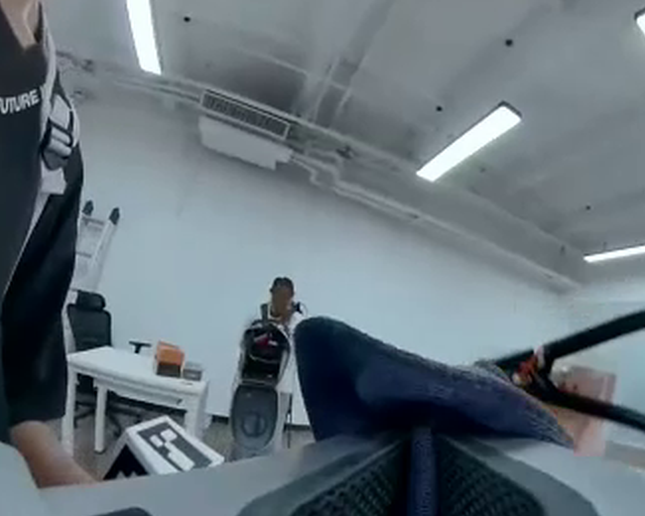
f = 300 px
Let me know the depth of point (225,193). (in metres) A rough figure will do. Just the number.
=> 3.6
Distance from camera: which is greater, point (227,131) or point (308,44)?
=> point (227,131)
Is point (203,54) nearer to the camera than point (364,46), or the other way round?
=> point (364,46)
distance from camera to point (415,20)? (in metres) A rough figure will do. Just the number.
=> 2.1
Tell me the distance between the camera and point (195,330). (in metres) A rough figure will do. Just the number.
=> 3.3
Compute the norm of the vector from point (225,193) to point (227,131). (in metres) A rough figure will do. Just the number.
=> 0.7
Point (308,44) is how far from point (364,46)? (in metres) A rough figure will do. Just the number.
=> 0.5
